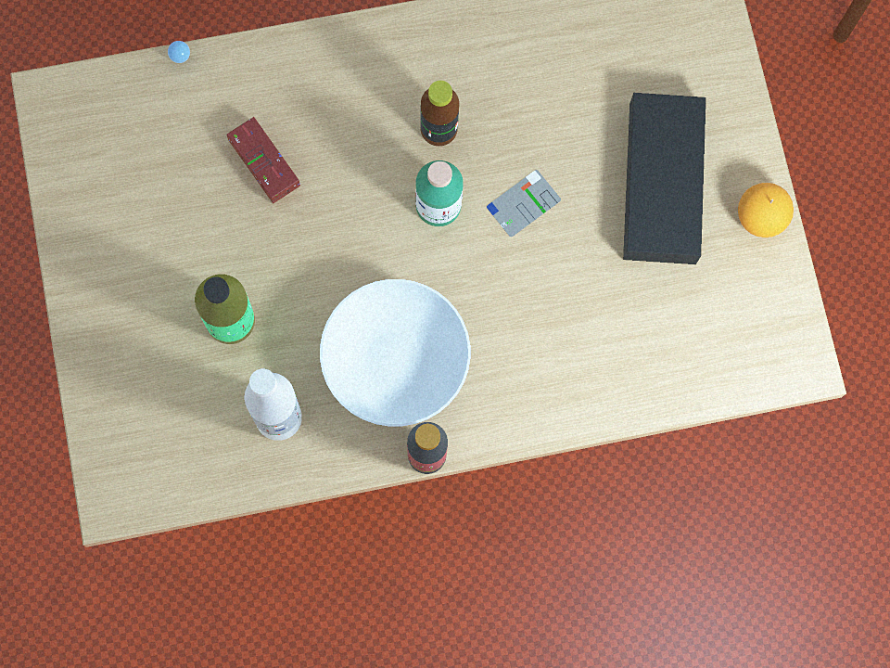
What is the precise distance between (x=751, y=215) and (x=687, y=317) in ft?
0.508

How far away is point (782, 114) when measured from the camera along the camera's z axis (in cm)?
308.8

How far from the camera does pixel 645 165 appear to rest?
86.32 inches

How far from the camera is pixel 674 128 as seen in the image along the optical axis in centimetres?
220.5

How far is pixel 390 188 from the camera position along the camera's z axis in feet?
7.300

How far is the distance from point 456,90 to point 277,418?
53.9 cm

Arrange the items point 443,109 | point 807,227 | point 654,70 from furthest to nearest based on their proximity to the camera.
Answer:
point 807,227
point 654,70
point 443,109

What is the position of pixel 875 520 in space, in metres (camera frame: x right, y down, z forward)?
(0.748, 0.324, 2.922)

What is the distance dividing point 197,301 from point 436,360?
319 mm

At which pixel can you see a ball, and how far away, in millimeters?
(178, 52), 2233 millimeters

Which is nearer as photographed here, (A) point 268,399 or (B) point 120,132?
(A) point 268,399

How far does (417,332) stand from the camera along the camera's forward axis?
2176mm

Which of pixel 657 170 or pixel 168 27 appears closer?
pixel 657 170

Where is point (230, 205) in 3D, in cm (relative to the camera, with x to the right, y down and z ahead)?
(-28.3, -16.9, 221.6)

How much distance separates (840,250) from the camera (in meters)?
3.031

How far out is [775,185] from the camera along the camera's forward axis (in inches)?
85.81

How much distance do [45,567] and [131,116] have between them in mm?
975

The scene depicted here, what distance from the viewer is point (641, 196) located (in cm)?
218.3
